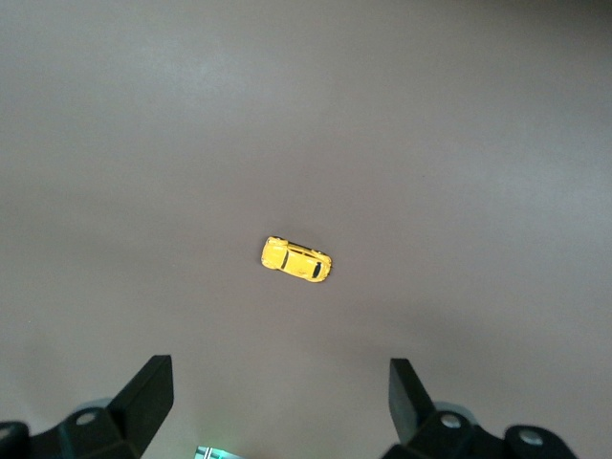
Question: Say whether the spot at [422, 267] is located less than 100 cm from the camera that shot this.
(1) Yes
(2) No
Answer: 1

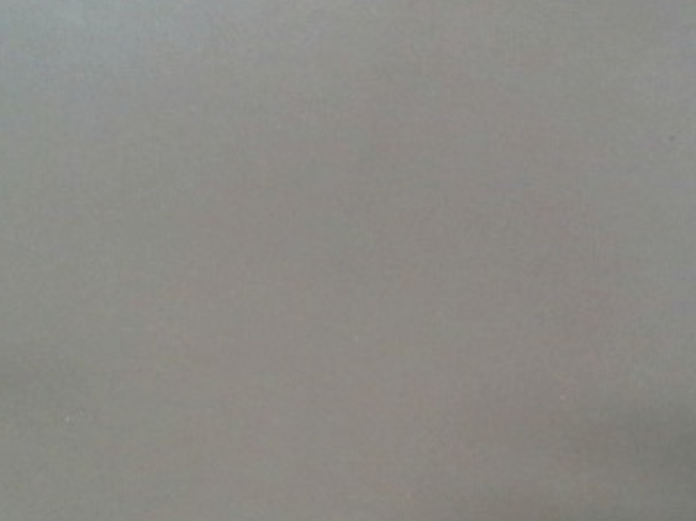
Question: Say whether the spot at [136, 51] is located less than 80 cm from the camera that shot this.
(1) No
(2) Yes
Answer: 2

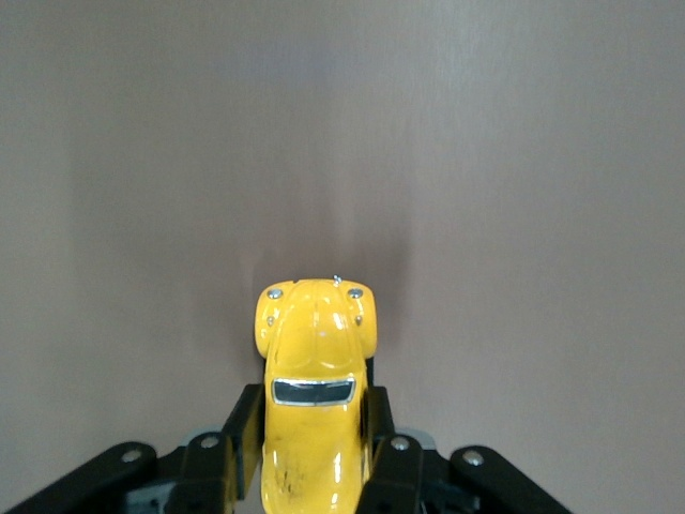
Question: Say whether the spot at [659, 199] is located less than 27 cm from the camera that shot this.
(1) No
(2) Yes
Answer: 2

